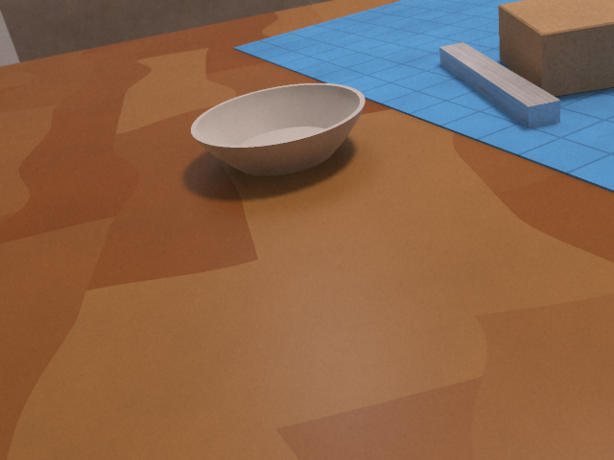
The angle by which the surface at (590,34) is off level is 90°.
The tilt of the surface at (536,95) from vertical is 90°.
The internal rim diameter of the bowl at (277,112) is 7.9 cm.
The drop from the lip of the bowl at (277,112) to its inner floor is 1.8 cm.
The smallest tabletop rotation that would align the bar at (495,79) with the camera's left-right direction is 82°.
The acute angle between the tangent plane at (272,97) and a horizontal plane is 60°.
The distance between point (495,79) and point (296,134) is 10.5 cm.
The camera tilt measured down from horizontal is 28°.
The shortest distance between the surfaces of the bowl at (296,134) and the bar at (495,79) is 6.9 cm.
